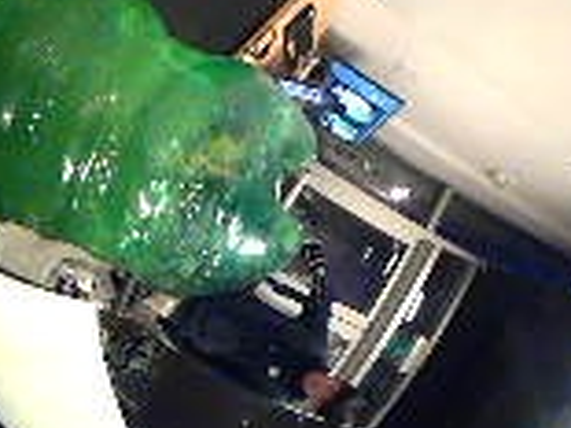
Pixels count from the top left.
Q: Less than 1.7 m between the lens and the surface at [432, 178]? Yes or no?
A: no
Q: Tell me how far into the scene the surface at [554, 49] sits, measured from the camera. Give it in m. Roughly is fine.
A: 0.44 m
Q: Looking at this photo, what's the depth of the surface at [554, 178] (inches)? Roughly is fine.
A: 41 in
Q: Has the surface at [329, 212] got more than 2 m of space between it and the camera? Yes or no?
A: yes
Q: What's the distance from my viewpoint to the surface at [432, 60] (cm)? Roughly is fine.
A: 82 cm
